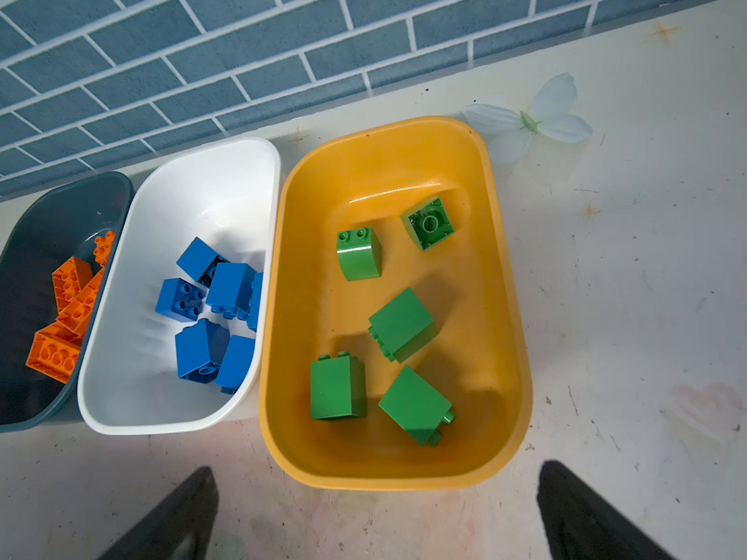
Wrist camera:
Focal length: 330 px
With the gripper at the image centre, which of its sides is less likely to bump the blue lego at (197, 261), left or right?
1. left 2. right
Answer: 2.
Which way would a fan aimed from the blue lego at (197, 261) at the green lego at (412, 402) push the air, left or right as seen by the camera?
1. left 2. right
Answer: 2.
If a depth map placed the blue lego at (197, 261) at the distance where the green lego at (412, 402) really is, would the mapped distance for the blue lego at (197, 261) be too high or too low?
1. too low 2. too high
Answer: 1.
